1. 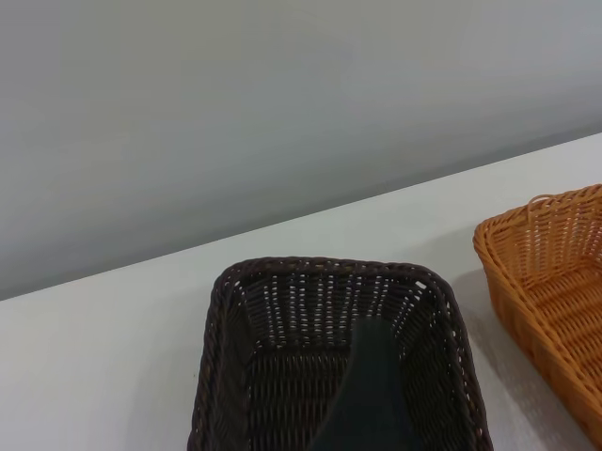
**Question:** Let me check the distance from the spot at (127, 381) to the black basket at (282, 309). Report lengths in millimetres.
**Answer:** 176

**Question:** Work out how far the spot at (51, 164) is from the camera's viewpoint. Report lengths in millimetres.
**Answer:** 661

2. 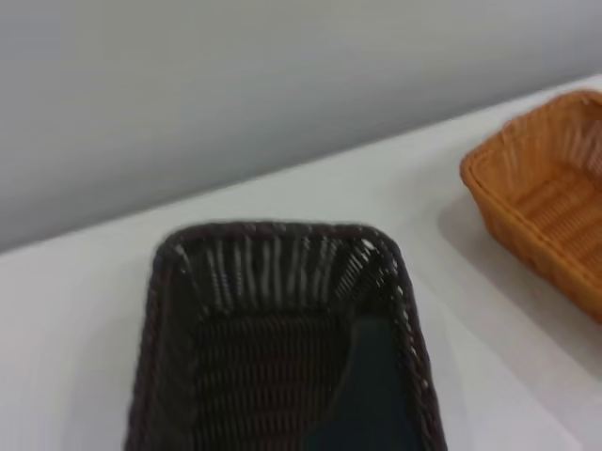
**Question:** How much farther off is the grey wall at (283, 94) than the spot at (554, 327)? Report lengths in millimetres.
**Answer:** 137

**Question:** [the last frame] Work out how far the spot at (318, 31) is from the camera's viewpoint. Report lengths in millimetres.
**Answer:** 715

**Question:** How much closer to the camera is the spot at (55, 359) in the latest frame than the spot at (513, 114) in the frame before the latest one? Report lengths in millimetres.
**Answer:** 321

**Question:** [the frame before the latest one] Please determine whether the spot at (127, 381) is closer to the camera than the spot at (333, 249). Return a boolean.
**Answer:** true

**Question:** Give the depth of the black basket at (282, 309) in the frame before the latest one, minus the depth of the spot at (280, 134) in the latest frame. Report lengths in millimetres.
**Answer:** -234

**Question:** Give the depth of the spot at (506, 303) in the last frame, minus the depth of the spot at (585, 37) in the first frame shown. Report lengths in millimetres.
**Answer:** -185

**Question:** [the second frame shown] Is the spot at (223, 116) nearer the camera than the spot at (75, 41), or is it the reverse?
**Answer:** spot at (75, 41)

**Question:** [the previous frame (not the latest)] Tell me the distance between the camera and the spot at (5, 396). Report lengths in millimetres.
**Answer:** 580

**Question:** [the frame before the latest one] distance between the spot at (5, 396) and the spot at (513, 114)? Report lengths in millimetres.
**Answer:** 771

